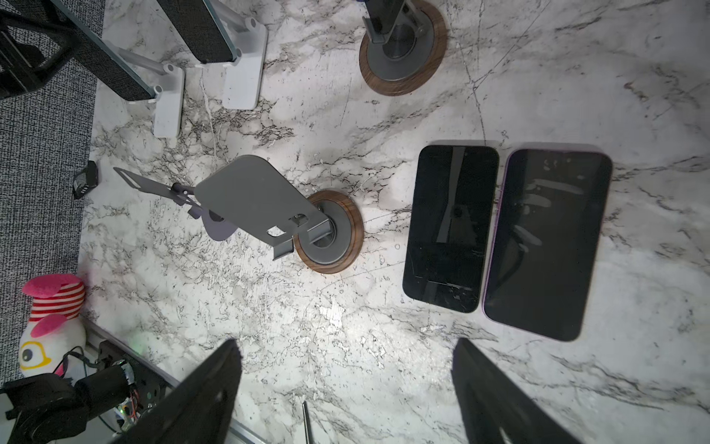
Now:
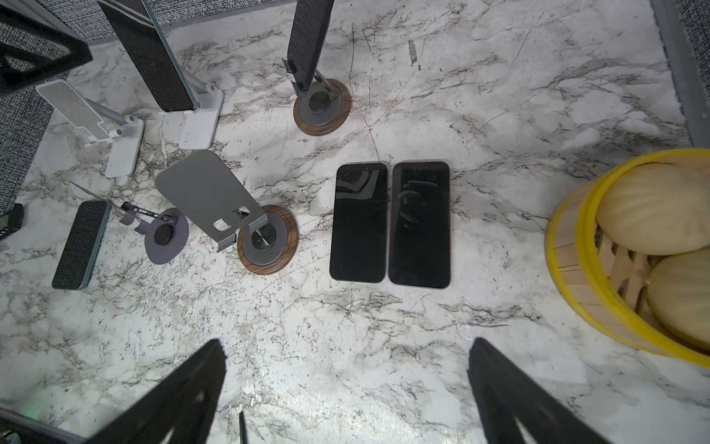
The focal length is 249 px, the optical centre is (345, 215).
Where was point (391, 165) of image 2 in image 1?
[504, 149]
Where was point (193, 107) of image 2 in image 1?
[232, 57]
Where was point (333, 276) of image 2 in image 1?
[406, 292]
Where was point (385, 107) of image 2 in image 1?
[505, 48]
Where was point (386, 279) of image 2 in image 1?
[479, 310]
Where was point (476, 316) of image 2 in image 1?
[610, 385]
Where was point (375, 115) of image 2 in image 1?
[486, 62]
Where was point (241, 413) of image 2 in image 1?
[304, 403]
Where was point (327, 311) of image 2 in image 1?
[397, 329]
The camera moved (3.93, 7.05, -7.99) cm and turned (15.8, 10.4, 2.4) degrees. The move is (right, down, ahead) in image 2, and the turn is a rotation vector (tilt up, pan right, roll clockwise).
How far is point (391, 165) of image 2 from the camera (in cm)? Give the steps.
Match in image 1: (504, 149)
Lens distortion: small
Corrected for the turn = (504, 149) rotated by (-15.8, -10.4, -2.4) degrees = (441, 217)
Shift in y = 217 − 165 = 52 px
Pixels from centre = 217 − 215 = 2 px
Depth = (focal length × move down − pixels from centre × move ahead) / shift = (249 × 7.05 − 2 × (-7.99)) / 52 = (1755.45 − (-15.98)) / 52 = 1771.43 / 52 = 34.1 cm
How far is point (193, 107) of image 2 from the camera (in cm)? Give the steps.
Match in image 1: (232, 57)
Lens distortion: small, but non-square pixels can throw off triangulation
Depth ≈ 39.6 cm
